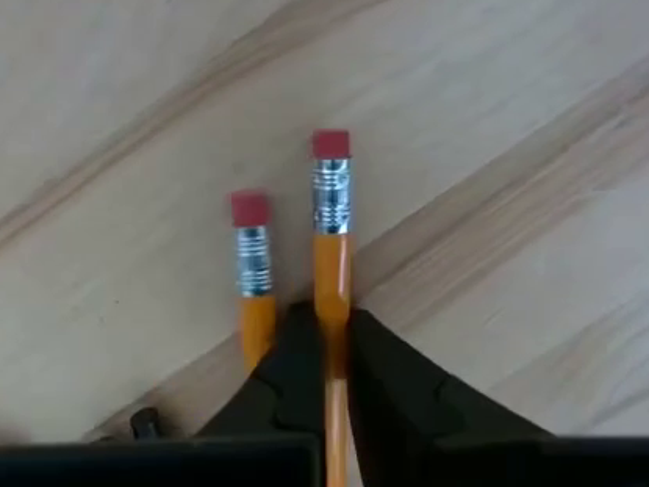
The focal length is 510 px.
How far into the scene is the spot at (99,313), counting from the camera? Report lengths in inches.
3.1 in.

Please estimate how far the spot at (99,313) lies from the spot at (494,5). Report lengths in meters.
0.075 m.

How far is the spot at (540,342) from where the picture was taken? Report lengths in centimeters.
9.0 cm.

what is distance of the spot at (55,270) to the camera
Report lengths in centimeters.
7.6 cm.

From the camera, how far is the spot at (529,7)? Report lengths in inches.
2.9 in.

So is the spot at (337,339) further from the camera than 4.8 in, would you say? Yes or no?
No.

